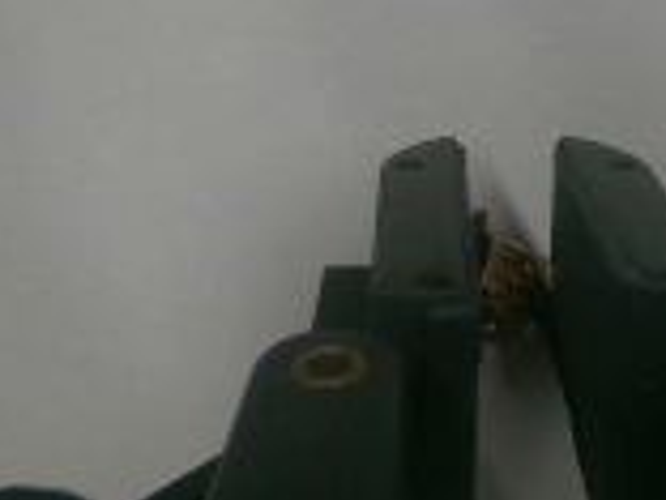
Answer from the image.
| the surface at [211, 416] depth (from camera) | 11.1 centimetres |
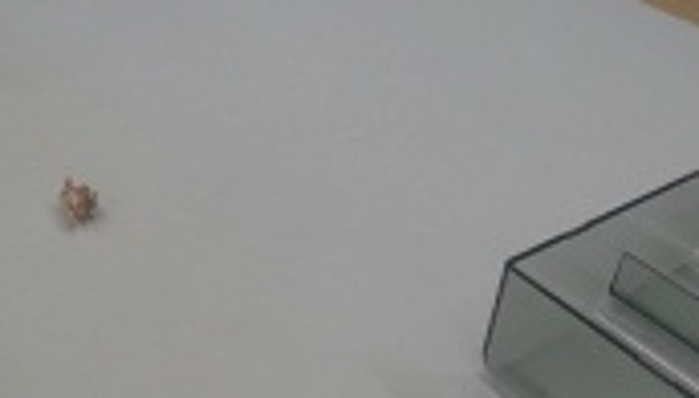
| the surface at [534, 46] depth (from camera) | 46.3 centimetres |
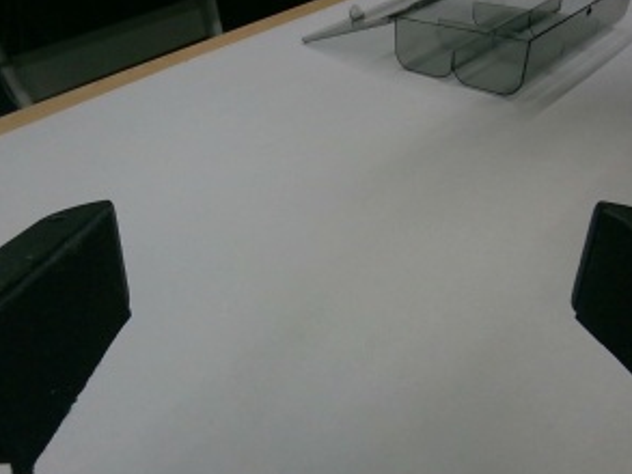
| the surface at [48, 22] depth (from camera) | 142.9 centimetres |
